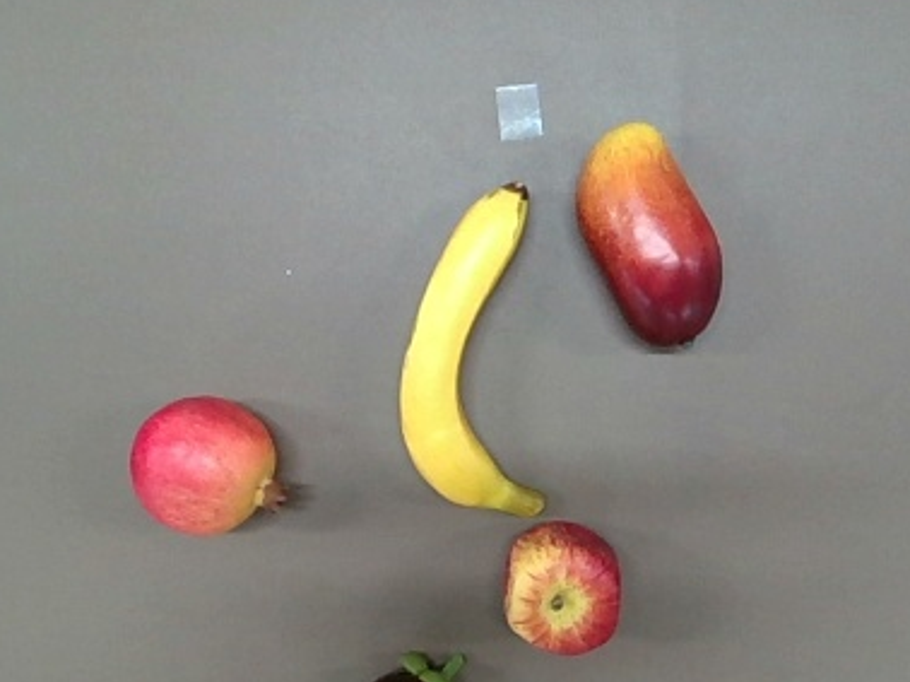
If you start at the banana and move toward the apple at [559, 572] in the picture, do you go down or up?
Down
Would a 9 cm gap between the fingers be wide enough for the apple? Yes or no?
Yes
